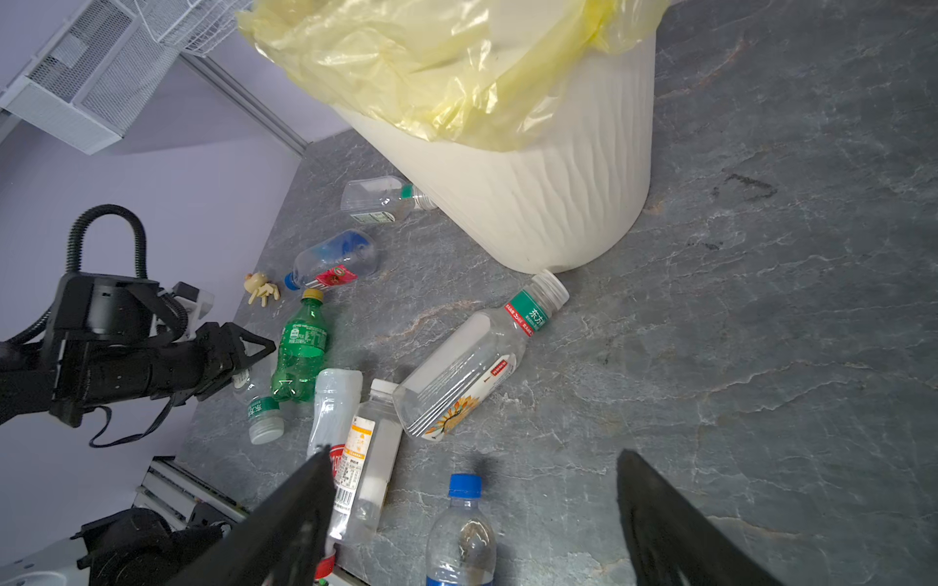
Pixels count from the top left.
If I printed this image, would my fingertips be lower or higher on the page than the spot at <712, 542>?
higher
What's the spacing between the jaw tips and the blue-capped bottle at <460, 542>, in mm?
242 mm
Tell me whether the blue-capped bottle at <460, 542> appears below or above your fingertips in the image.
below
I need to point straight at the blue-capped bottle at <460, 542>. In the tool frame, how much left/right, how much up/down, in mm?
left: 10 mm, down: 223 mm
